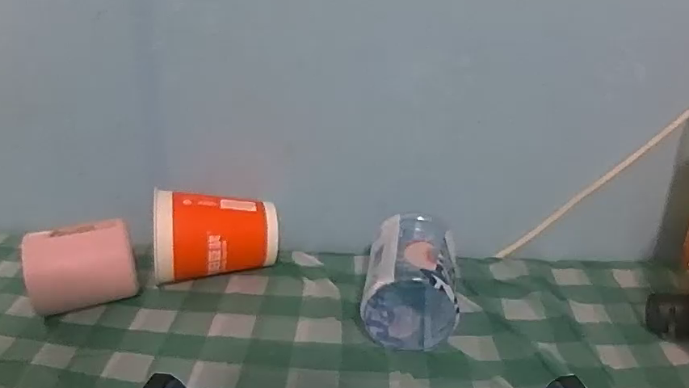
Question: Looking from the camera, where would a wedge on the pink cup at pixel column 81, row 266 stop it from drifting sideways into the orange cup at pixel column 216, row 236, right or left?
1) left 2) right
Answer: 2)

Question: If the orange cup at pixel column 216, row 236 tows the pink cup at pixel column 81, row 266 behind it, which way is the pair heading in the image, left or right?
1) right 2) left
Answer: 1)

